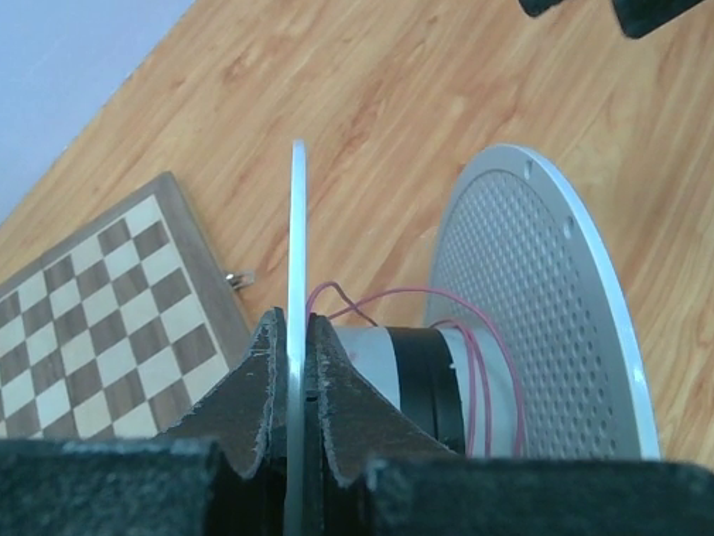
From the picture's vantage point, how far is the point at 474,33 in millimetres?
536

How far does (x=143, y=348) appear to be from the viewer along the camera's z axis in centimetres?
44.2

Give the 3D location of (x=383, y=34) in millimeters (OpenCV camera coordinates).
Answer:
(24, -221, 577)

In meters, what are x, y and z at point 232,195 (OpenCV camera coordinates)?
(-0.111, -0.064, 0.531)

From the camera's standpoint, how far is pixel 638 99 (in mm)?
446

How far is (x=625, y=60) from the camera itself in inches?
18.43

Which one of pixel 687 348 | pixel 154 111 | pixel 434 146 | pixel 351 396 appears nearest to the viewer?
pixel 351 396

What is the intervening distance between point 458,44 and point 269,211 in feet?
0.722

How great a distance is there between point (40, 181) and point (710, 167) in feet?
2.039

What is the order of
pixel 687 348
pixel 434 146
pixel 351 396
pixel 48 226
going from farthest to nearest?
pixel 48 226, pixel 434 146, pixel 687 348, pixel 351 396

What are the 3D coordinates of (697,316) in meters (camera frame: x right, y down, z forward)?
(0.189, 0.027, 0.359)

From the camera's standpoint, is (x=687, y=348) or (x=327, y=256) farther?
(x=327, y=256)

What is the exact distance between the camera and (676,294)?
368mm

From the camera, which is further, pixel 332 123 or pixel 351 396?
pixel 332 123

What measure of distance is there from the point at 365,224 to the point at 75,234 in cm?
27.2

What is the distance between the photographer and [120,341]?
452 millimetres

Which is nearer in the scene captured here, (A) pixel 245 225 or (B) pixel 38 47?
(A) pixel 245 225

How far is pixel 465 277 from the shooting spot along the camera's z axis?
214mm

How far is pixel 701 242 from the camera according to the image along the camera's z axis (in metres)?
0.379

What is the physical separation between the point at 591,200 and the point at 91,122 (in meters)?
0.538

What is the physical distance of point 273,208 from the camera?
50.6cm

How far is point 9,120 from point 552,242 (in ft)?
2.056

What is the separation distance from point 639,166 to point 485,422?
0.311 meters
